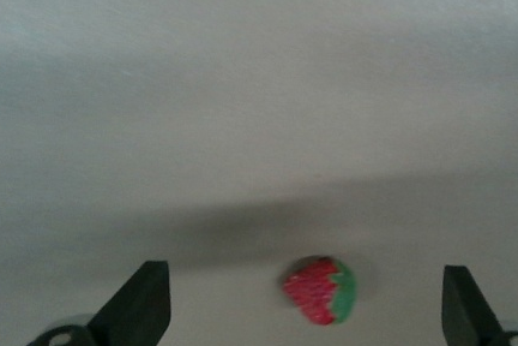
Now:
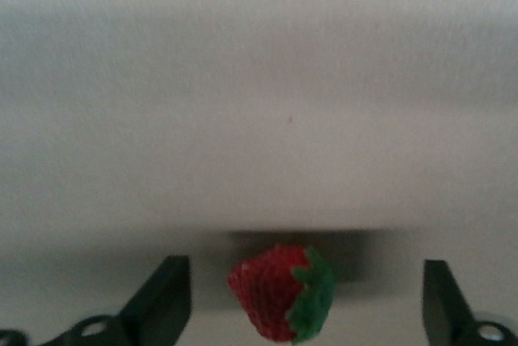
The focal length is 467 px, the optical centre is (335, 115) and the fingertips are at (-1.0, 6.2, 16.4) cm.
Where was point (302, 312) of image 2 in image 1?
[334, 306]
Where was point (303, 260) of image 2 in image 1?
[331, 272]
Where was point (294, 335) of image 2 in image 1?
[331, 320]
